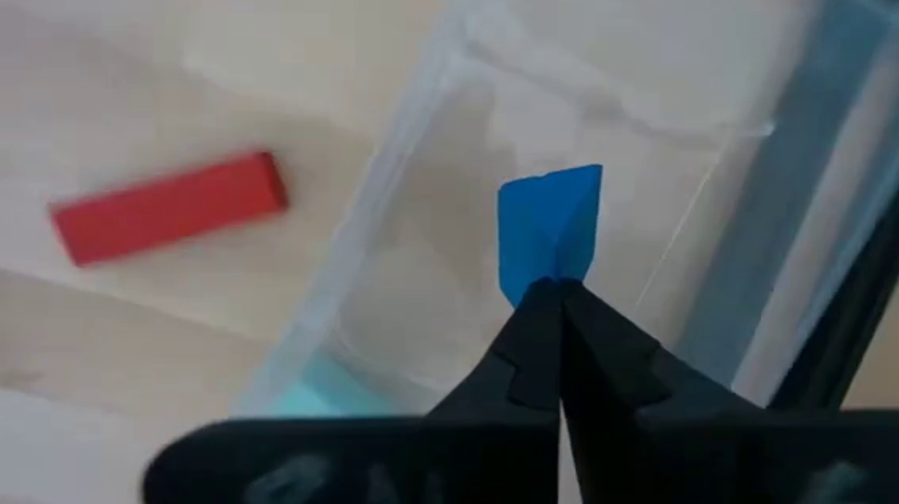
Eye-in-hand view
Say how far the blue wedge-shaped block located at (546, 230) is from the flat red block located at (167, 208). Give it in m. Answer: That's roughly 0.153 m.
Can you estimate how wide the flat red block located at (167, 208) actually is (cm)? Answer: Probably around 2.5 cm.
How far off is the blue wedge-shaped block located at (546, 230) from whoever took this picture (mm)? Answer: Approximately 117 mm.
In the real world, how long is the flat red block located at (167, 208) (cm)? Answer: 8.1 cm, roughly.
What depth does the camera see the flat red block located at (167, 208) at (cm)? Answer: About 18.9 cm.
